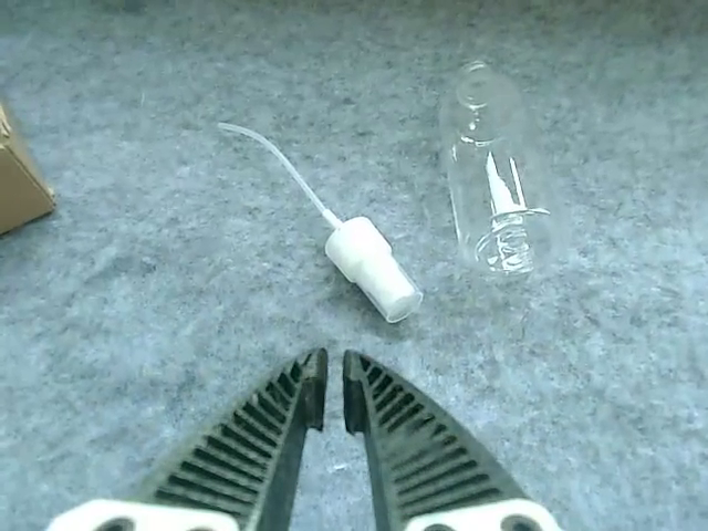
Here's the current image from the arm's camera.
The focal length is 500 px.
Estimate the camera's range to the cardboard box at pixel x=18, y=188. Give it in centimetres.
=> About 21.5 centimetres.
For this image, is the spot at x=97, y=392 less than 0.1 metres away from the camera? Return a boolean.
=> False
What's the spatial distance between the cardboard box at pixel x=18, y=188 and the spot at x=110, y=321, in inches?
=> It's about 2.9 inches.
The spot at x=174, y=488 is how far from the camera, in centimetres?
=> Depth: 8.0 centimetres.
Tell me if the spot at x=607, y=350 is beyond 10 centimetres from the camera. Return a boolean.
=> True
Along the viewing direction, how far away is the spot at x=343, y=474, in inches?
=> 6.6 inches, roughly.
